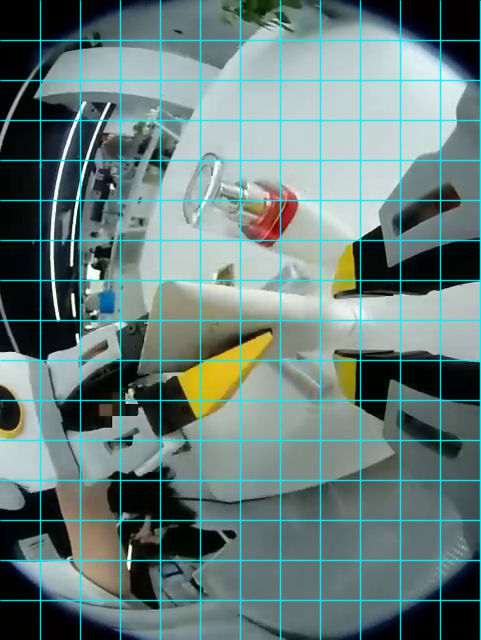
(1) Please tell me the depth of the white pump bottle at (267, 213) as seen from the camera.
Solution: 102 mm from the camera.
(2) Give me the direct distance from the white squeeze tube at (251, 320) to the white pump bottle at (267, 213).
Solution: My estimate is 59 mm.
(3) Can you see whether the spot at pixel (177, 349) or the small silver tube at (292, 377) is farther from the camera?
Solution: I think the small silver tube at (292, 377).
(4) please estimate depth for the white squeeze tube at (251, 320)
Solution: I'd estimate 93 mm.
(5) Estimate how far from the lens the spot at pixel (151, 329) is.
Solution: Depth: 77 mm.
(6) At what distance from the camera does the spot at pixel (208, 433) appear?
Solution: That's 451 mm.
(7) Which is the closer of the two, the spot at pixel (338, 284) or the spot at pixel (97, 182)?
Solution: The spot at pixel (338, 284) is nearer the lens.
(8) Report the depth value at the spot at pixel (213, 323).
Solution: Roughly 87 mm from the viewpoint.
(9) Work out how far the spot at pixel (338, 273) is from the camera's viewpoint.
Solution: Roughly 98 mm from the viewpoint.
